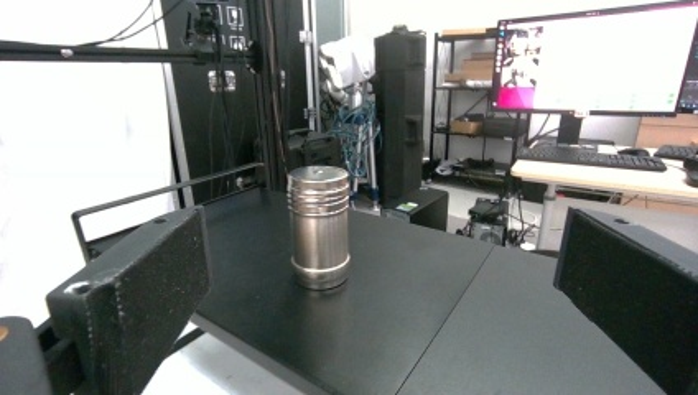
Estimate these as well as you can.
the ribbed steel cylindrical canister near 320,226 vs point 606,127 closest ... The ribbed steel cylindrical canister near 320,226
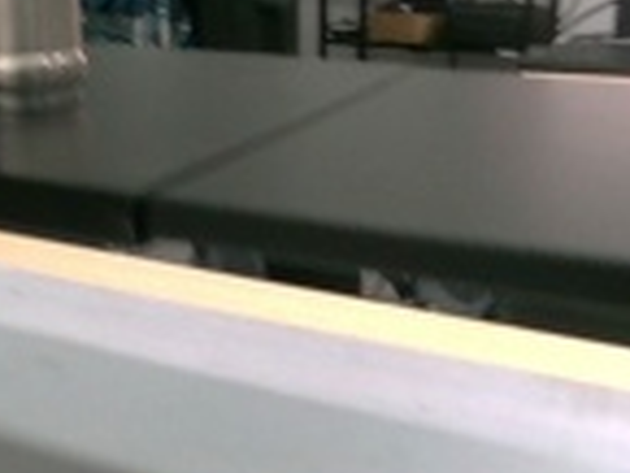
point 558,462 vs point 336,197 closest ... Point 336,197
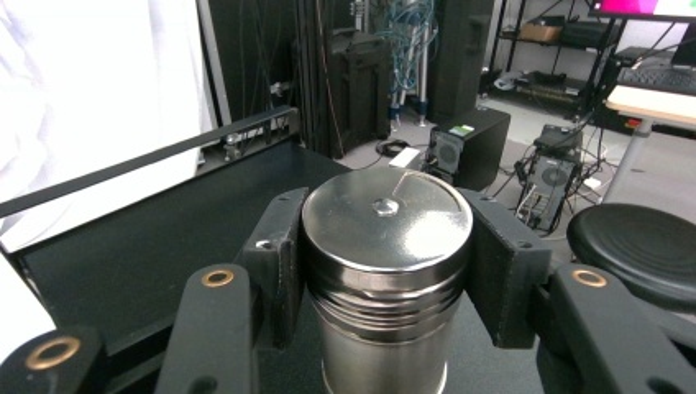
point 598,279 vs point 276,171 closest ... Point 598,279
